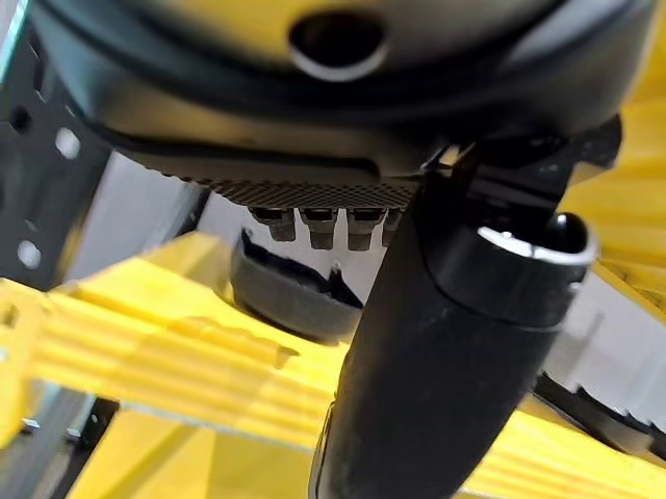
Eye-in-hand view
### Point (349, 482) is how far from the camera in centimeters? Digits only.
8.7

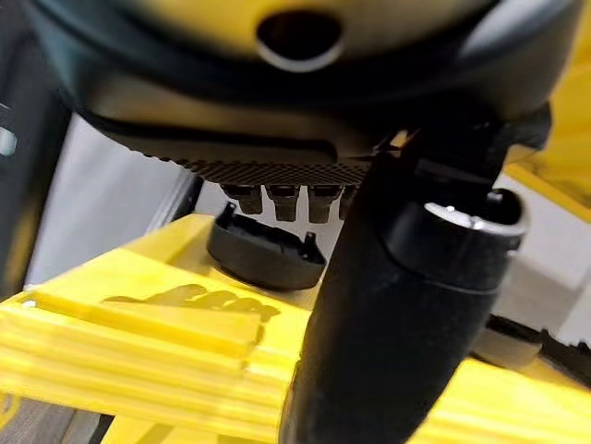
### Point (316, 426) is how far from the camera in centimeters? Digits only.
8.5

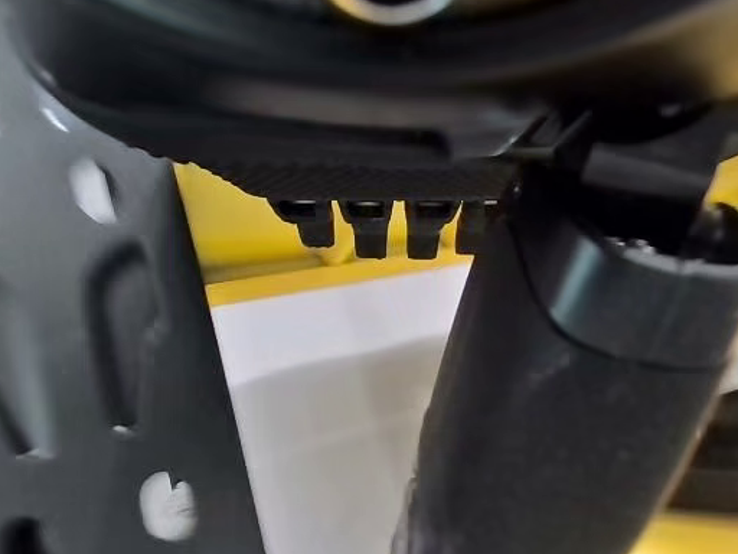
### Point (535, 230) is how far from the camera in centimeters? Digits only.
6.7

